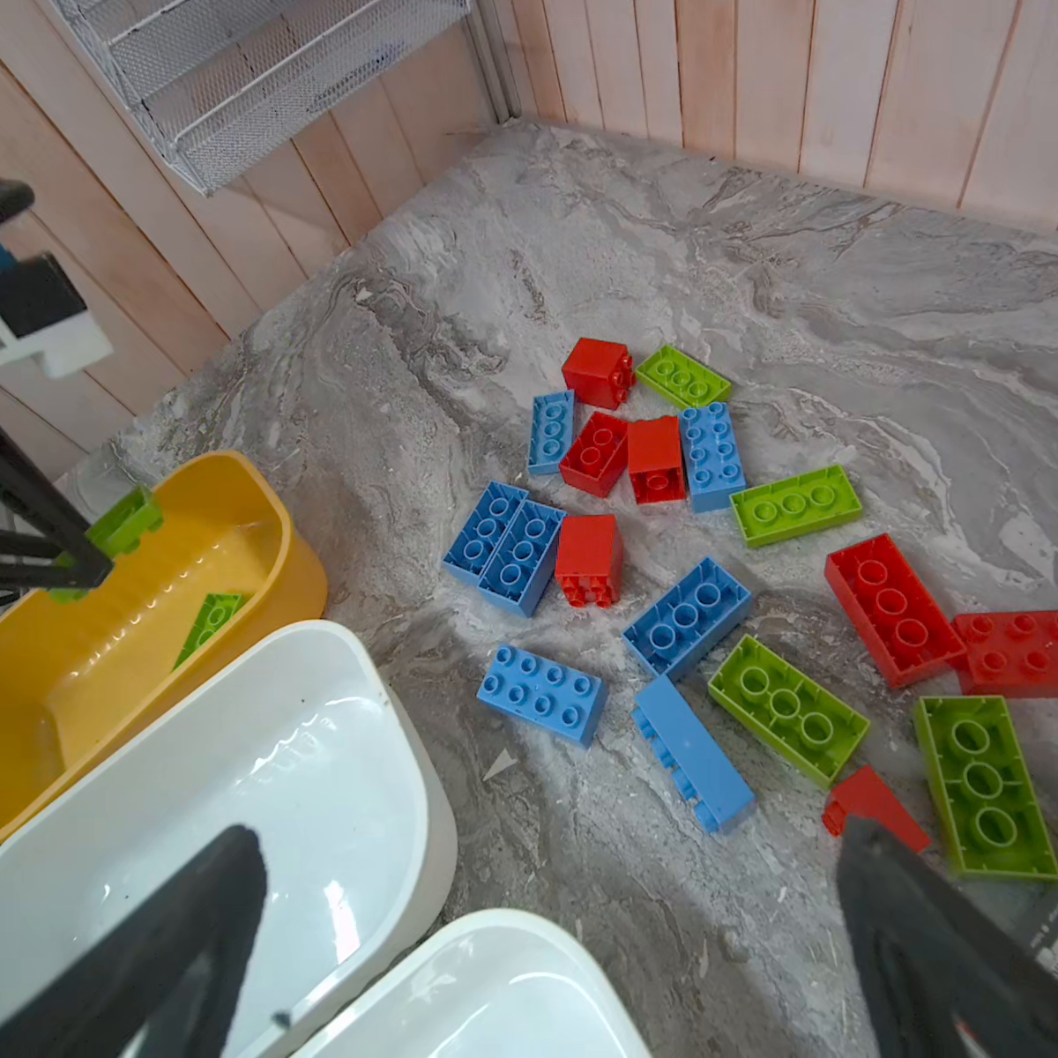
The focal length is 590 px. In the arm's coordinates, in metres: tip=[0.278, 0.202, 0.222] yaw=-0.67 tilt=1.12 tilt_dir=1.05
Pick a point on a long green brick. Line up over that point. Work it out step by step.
Long green brick: pixel (788, 509)
Going straight down, the gripper lands at: (676, 935)
Gap right in the image ≈ 0.091 m
Gap up in the image ≈ 0.191 m
Image right, in the arm's axes = (cos(yaw), sin(yaw)) = (cos(-0.67), sin(-0.67)) = (0.784, -0.621)
Image up, in the arm's axes = (-sin(yaw), cos(yaw)) = (0.621, 0.784)
Move = gap right × image right + gap up × image up = 0.091 × (0.784, -0.621) + 0.191 × (0.621, 0.784) = (0.190, 0.093) m
Target = tip + move = (0.278, 0.202) + (0.190, 0.093) = (0.468, 0.295) m
Distance to move = √(0.190² + 0.093²) = 0.212 m
Lined up before moving (within 0.02 m)? 0.212 ≥ 0.02, so no
